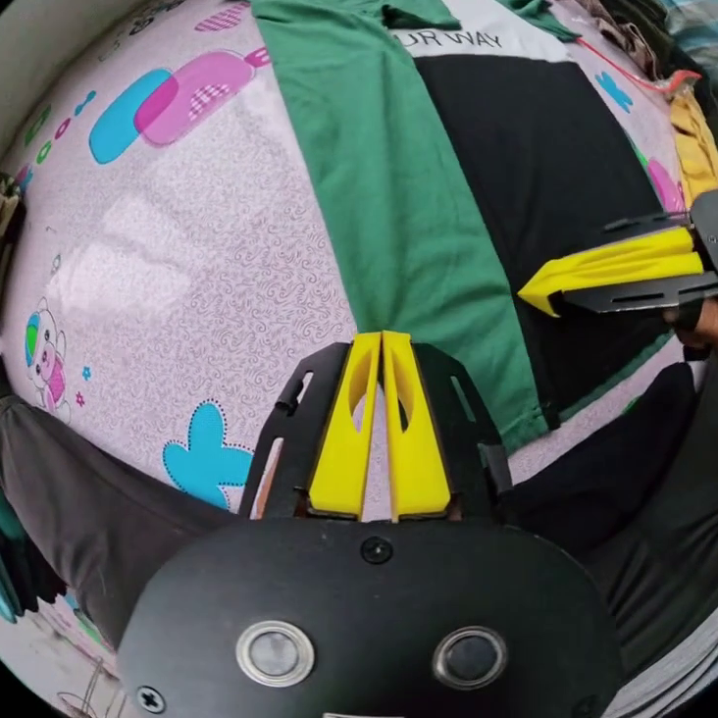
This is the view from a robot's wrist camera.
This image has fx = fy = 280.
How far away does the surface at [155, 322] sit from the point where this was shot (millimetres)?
About 173 mm from the camera.

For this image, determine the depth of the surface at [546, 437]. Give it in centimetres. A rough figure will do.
About 18 cm.

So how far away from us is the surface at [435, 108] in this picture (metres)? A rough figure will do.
Roughly 0.15 m from the viewpoint.

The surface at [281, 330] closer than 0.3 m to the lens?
yes

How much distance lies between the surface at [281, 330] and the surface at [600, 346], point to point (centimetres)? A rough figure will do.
Somewhere around 25 cm.

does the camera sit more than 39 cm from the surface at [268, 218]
no

